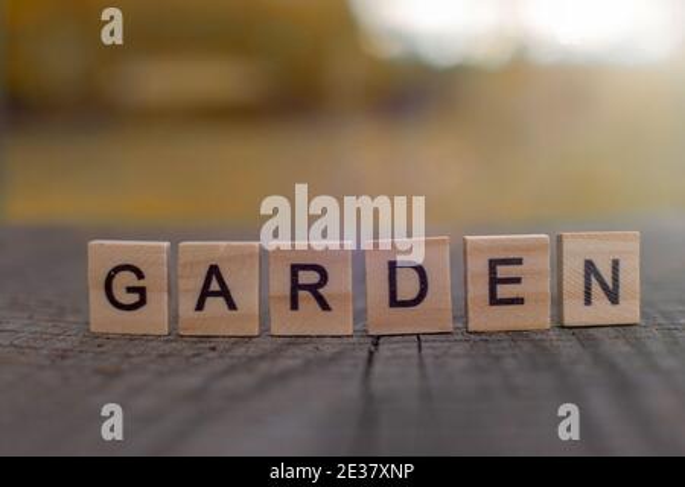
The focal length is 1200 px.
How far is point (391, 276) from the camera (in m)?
0.254
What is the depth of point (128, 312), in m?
0.257
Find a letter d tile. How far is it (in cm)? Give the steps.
Location: (408, 289)
Endpoints: (396, 334), (425, 239)
Apparent size = sqrt((425 - 396)^2 + (334 - 239)^2) = 99 px
Real size ≈ 2.1 cm
Depth = focal length * real size / apparent size = 1200 * 2.1 / 99 = 25.5 cm
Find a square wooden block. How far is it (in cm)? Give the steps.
Location: (507, 283)
Endpoints: (506, 331), (509, 236)
Apparent size = sqrt((509 - 506)^2 + (331 - 236)^2) = 95 px
Real size ≈ 2.0 cm
Depth = focal length * real size / apparent size = 1200 * 2.0 / 95 = 25.3 cm
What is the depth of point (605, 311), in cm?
25.9
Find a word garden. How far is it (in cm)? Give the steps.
Location: (385, 277)
Endpoints: (93, 291), (637, 282)
Apparent size = sqrt((637 - 93)^2 + (291 - 282)^2) = 544 px
Real size ≈ 11.6 cm
Depth = focal length * real size / apparent size = 1200 * 11.6 / 544 = 25.6 cm
